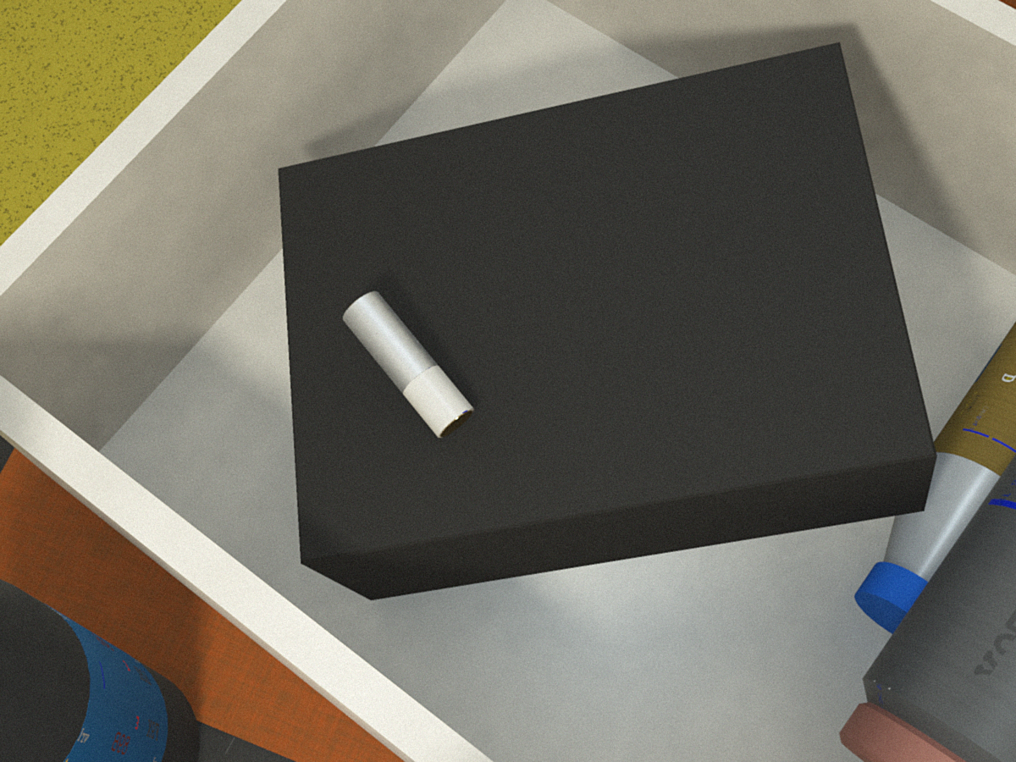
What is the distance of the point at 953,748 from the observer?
37.4 cm

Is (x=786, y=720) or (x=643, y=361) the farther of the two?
(x=786, y=720)

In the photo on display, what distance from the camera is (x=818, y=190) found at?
0.425 metres

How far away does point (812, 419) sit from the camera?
1.319ft

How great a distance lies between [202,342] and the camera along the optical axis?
0.533 metres

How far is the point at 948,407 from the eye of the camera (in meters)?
0.507

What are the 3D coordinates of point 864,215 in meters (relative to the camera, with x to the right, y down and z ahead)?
(0.111, -0.052, 0.419)

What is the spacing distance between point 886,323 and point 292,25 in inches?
8.74

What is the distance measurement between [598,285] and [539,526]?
8.0 centimetres

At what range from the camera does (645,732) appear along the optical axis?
467 millimetres

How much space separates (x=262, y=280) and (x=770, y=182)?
0.707ft

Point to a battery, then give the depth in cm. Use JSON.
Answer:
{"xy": [407, 364], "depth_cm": 41.8}

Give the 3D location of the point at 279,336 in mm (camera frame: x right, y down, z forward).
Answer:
(-90, -18, 532)

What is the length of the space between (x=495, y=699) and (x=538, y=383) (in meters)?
0.122

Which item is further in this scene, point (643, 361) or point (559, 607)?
point (559, 607)

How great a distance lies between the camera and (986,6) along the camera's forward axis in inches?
17.10

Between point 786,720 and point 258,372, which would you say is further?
point 258,372

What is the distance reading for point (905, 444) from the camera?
0.393 m
